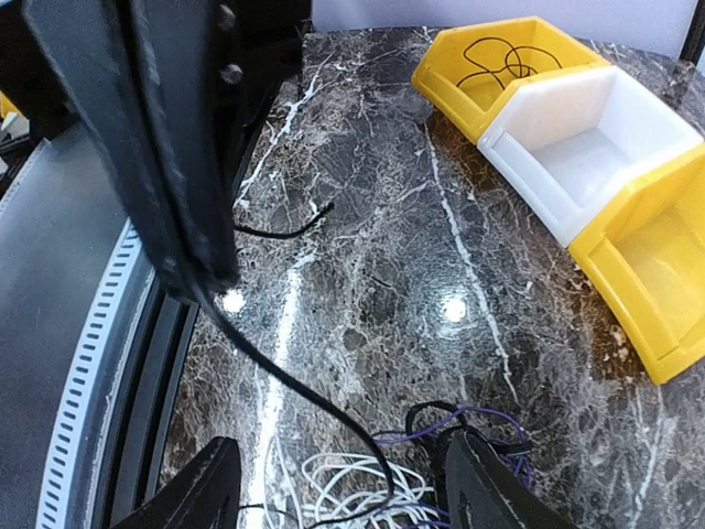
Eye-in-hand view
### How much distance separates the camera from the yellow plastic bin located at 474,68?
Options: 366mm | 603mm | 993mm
366mm

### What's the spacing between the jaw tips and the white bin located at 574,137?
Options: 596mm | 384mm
384mm

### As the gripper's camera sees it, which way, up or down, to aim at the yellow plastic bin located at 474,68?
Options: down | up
up

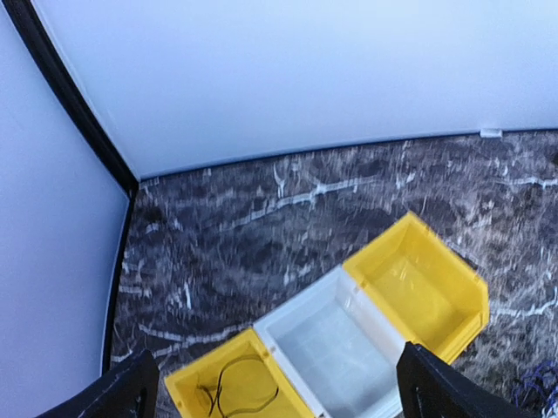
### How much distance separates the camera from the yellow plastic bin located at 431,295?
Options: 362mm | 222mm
362mm

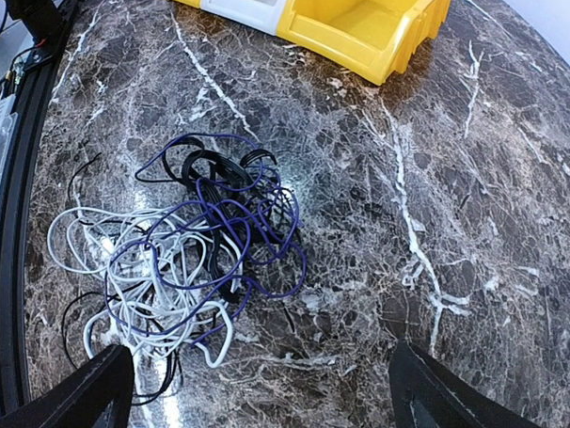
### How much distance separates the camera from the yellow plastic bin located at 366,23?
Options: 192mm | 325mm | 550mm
325mm

